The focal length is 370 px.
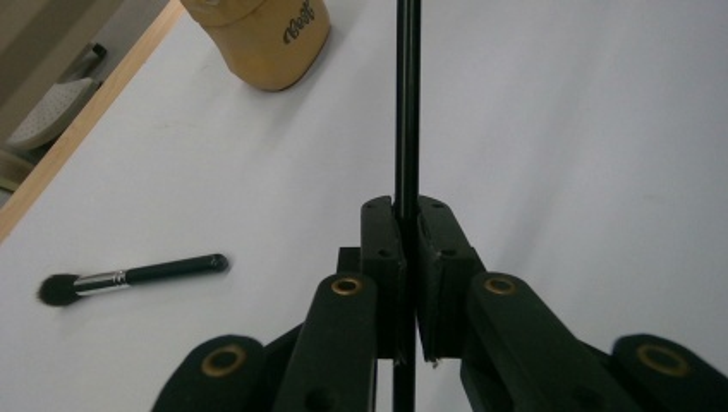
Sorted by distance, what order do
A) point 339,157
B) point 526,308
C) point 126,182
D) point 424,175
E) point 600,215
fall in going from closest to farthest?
point 526,308
point 600,215
point 424,175
point 339,157
point 126,182

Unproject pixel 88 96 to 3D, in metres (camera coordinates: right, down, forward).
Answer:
(-1.176, -0.462, 1.573)

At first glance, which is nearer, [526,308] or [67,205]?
[526,308]

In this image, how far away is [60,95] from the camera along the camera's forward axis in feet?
5.116

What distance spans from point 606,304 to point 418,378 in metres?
0.084

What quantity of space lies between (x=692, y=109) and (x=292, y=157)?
0.211 metres

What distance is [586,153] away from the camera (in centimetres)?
17.7

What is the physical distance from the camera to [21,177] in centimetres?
125.1

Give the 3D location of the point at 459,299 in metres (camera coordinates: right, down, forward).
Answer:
(0.019, 0.019, 0.076)

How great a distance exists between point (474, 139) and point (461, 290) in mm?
142

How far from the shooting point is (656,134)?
16.8 cm

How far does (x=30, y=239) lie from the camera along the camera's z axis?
1.046 ft

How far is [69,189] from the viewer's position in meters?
0.328

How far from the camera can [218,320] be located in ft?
0.705

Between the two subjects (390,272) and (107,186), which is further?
(107,186)

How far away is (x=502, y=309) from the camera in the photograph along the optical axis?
0.211 feet

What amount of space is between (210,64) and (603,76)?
0.298 meters
